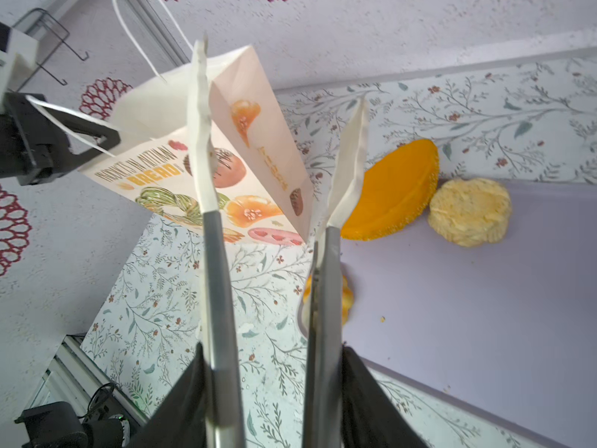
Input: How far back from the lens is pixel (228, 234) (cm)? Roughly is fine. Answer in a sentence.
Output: Measured from the camera, pixel (228, 234) is 44 cm away.
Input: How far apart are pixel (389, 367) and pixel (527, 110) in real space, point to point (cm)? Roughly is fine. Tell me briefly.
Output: Straight-line distance, pixel (389, 367) to pixel (527, 110): 41 cm.
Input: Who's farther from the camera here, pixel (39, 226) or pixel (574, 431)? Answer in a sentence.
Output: Of pixel (39, 226) and pixel (574, 431), the one sitting further away is pixel (39, 226).
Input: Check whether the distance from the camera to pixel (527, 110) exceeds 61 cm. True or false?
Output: False.
